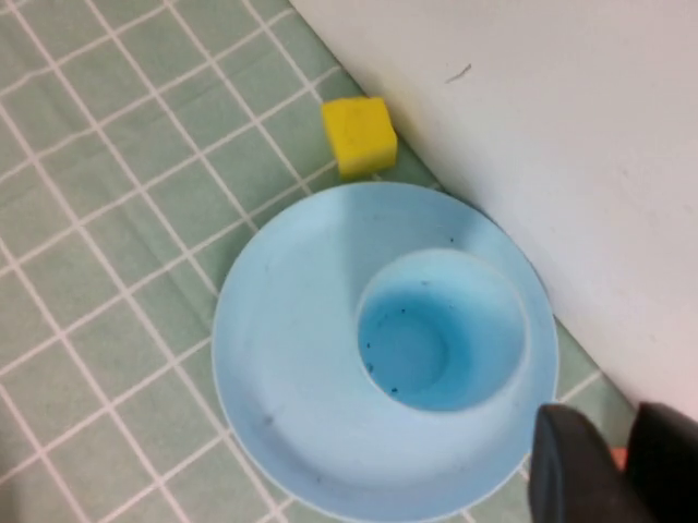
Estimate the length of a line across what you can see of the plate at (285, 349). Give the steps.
Actual size ≈ 19.9 cm
Edges: (212, 352), (557, 352)
Apparent size = 557 - 212 = 345 px
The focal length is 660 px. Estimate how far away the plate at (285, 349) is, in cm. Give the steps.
Distance = focal length · actual size / apparent size = 660 · 19.9 / 345 = 38.1 cm
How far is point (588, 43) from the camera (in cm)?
23.4
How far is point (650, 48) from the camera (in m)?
0.21
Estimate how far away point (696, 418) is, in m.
0.35
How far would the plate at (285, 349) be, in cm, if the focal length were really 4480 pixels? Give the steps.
Distance = focal length · actual size / apparent size = 4480 · 19.9 / 345 = 258.4 cm
